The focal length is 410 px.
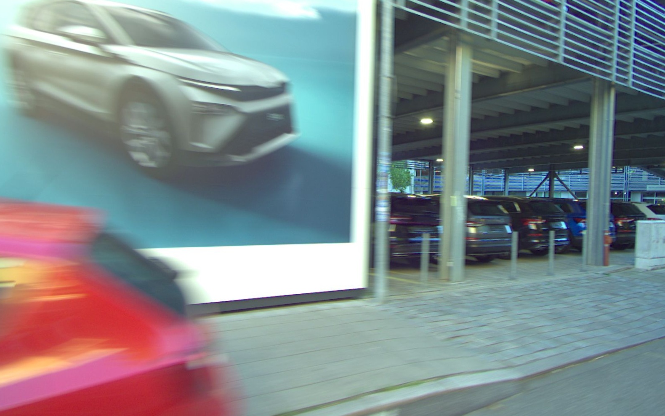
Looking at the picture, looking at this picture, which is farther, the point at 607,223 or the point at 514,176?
the point at 514,176

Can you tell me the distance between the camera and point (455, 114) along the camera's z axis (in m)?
7.71

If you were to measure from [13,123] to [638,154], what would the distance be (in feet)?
110

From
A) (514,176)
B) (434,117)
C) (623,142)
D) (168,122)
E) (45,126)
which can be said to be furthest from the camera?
(514,176)

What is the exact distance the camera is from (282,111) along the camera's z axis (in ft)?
17.5

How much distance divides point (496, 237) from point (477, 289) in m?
3.13

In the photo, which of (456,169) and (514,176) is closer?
(456,169)

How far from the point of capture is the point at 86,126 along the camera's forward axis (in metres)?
4.12

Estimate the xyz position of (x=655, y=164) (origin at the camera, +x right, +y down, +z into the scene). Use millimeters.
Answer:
(25957, -3358, 34825)

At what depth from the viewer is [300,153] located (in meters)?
5.54

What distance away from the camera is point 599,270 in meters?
9.46

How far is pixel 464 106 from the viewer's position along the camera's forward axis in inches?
310

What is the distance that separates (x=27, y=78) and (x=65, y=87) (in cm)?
32

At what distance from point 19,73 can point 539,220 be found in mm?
11177

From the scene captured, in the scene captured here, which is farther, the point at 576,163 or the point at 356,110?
the point at 576,163

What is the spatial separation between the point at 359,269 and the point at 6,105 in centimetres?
448

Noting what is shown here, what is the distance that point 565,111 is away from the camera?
1665 cm

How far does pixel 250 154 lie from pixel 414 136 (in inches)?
766

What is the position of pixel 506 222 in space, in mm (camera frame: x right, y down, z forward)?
(4206, 336, 10297)

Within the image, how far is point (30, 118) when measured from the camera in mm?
3891

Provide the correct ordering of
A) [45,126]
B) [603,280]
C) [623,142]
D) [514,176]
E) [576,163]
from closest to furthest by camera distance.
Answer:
1. [45,126]
2. [603,280]
3. [623,142]
4. [576,163]
5. [514,176]

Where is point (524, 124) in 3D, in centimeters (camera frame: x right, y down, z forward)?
(966, -404, 2146)

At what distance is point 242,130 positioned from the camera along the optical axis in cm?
505
